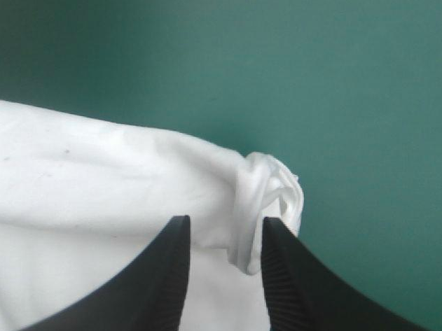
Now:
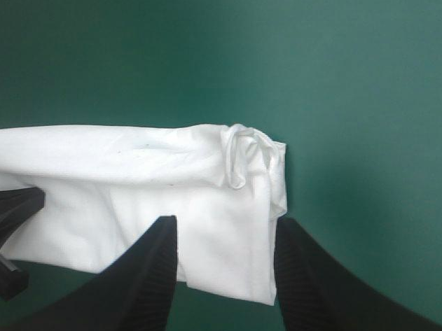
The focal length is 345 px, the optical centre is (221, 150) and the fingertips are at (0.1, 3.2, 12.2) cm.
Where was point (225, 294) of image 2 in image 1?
out of view
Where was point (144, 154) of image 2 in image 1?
[63, 172]
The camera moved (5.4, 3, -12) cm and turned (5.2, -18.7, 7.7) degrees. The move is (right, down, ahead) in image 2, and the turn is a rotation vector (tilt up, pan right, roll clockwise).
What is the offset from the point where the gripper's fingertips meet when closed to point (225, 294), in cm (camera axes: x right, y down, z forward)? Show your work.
Same point in image 1: out of view, so can't triangulate
Depth: about 30.0 cm
Right of the camera = (x - centre x) * depth / focal length = (225 - 221) * 30.0 / 345 = 0.3 cm
Down from the camera = (y - centre y) * depth / focal length = (294 - 150) * 30.0 / 345 = 12.5 cm
From the fingertips = (right, down, depth) - fingertips = (0.3, 12.5, 30.0) - (0.1, 3.2, 12.2) = (0.2, 9.3, 17.8) cm
Is that point where the fingertips would close? no
